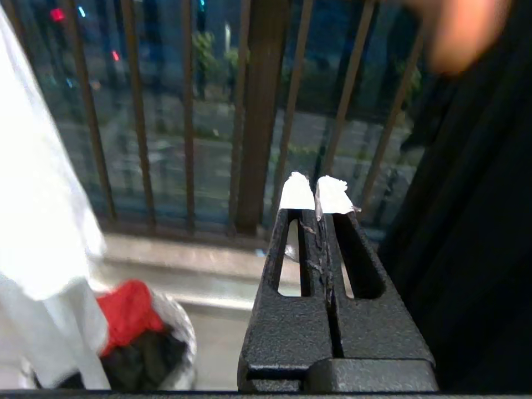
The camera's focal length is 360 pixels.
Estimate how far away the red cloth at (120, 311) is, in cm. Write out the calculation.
Actual span ≈ 13.1 cm
Edges: (111, 291), (132, 339)
Span in pixels = √((132 − 111)² + (339 − 291)²) = 52 px
Distance from the camera = focal length × actual span ÷ span in pixels = 360 × 13.1 ÷ 52 = 90.7 cm
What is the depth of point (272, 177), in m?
1.020
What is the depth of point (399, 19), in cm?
74.4
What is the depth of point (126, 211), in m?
1.151
